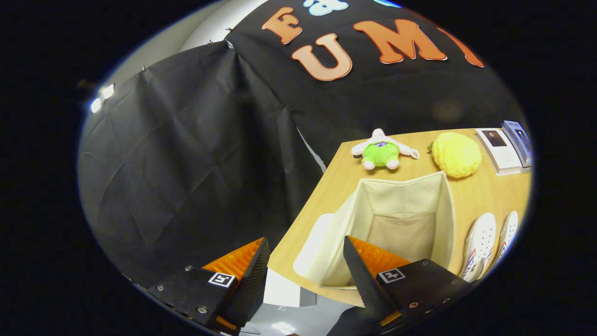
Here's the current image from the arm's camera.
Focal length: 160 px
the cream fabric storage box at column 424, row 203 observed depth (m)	0.255
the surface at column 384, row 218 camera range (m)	0.360
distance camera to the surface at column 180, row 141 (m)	0.612
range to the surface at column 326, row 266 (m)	0.207
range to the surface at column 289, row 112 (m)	1.017
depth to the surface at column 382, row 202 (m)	0.329
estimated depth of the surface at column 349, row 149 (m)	0.762
